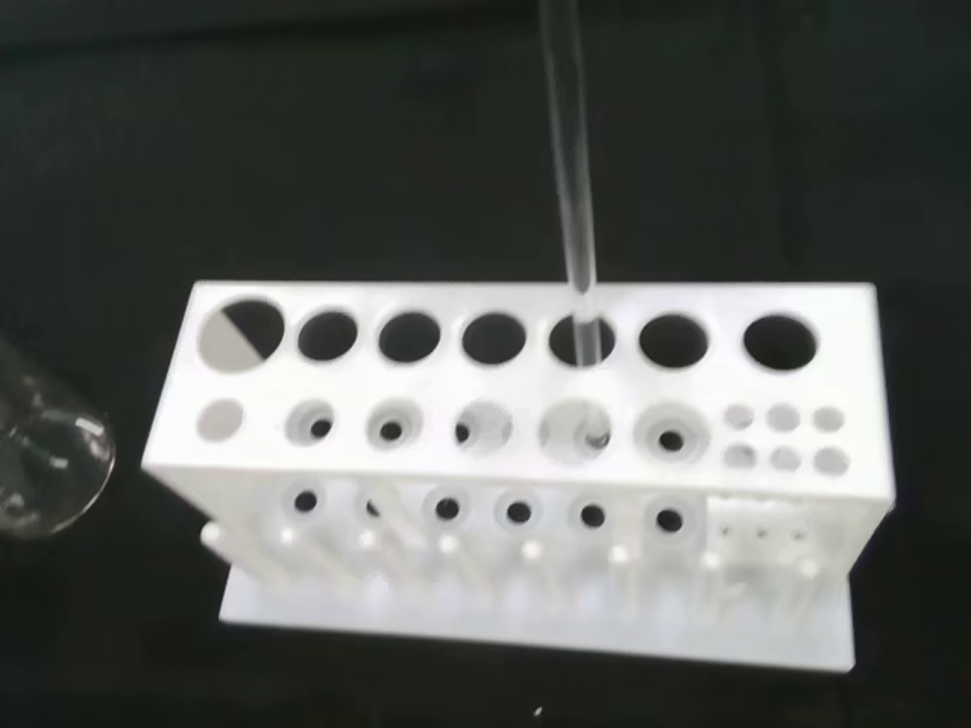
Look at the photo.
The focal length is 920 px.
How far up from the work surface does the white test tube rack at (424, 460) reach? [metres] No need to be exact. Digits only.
0.09
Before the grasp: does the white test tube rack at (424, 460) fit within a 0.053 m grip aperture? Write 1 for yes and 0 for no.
0
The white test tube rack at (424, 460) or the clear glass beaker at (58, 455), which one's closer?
white test tube rack
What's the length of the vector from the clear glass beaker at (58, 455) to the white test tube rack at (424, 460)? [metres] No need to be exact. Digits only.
0.18
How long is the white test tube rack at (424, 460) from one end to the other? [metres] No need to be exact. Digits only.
0.23
